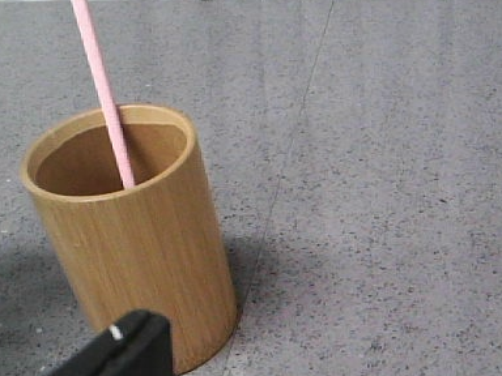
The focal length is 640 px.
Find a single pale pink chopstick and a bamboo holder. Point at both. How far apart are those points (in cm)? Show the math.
Single pale pink chopstick: pixel (97, 62), depth ≈ 32.6 cm
Bamboo holder: pixel (133, 236), depth ≈ 29.7 cm
Difference across the image ≈ 9.0 cm
Depth difference = 32.6 − 29.7 = 2.9 cm
Total distance = √(difference across the image² + depth difference²) = √(9.0² + 2.9²) = 9.5 cm
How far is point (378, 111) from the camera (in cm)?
56.0
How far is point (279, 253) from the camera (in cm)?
43.0
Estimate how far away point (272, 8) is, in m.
0.74
